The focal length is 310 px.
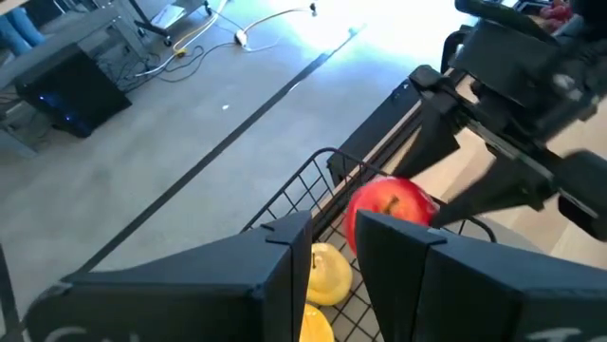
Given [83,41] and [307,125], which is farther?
[83,41]

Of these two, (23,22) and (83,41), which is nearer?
(23,22)

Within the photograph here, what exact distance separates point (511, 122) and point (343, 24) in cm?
244.8

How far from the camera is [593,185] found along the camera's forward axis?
18.2 centimetres

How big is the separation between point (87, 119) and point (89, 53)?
2.081 feet

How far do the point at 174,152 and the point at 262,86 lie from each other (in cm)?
74.2

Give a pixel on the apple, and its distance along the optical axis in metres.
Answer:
(391, 205), 0.250 metres

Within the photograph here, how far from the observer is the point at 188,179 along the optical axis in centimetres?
178.5

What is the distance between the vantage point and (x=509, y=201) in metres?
0.231

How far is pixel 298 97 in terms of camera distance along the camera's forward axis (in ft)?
6.547

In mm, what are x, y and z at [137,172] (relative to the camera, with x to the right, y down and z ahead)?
(-1050, -6, 1910)

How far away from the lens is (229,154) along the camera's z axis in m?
1.828

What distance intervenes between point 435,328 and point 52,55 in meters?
2.896

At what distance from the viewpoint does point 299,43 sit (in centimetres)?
240.1

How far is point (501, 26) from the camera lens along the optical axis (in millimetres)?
195

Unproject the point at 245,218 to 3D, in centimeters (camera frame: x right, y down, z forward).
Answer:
(-30.0, 22.0, 151.8)

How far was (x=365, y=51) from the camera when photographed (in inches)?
83.41

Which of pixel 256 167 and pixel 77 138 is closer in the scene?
pixel 256 167

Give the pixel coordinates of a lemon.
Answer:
(325,271)
